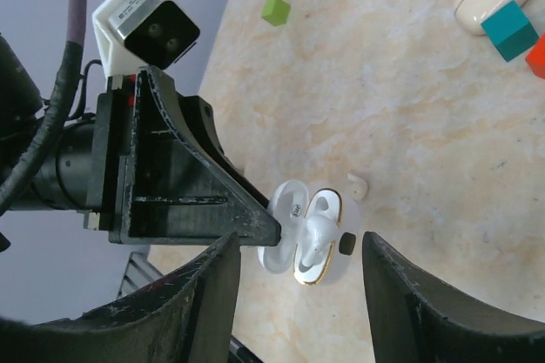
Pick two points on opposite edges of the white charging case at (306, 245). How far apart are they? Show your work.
Real size ≈ 5.2 cm
Edge pixels: (297, 280), (322, 189)
Size in the image = √((322 - 297)² + (280 - 189)²) = 94 px
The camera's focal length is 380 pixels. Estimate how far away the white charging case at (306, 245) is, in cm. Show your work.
Distance from the camera = focal length × real size / size in the image = 380 × 5.2 / 94 = 21.0 cm
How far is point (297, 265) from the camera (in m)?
0.21
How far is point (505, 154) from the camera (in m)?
0.26
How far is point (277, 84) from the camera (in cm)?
48.0
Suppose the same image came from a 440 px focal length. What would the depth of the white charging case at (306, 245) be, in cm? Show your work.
Distance from the camera = focal length × real size / size in the image = 440 × 5.2 / 94 = 24.3 cm
